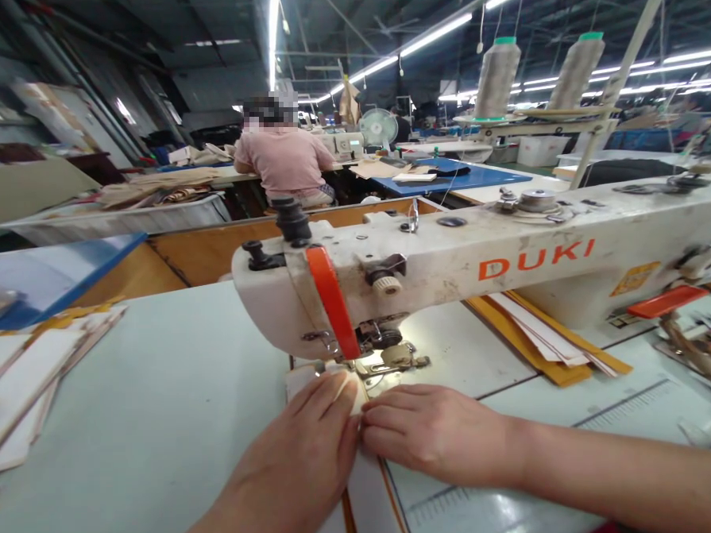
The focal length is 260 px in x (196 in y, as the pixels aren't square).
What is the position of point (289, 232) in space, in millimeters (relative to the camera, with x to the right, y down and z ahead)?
(-40, -29, 171)

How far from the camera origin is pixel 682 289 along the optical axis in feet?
0.81

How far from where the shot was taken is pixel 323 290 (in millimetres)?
114

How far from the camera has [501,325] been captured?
0.978 ft

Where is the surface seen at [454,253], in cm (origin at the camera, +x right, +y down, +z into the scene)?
(6.4, -1.1, 15.7)

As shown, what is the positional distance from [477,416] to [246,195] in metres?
2.31

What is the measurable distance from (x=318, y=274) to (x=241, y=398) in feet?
0.90

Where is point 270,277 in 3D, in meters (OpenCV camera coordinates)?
(-0.045, 0.008, 0.149)

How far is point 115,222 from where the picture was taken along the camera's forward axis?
126.1 cm

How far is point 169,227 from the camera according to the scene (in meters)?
1.27

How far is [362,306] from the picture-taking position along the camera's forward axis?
0.17 metres

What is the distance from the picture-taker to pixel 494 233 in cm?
16.2

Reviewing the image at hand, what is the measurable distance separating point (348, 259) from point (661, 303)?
363mm

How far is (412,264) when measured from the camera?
0.16 m

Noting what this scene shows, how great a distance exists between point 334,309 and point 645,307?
0.35 metres

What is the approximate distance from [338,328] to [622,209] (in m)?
0.25

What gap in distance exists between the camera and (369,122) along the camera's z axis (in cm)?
213.5

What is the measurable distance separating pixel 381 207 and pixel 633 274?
2.902ft
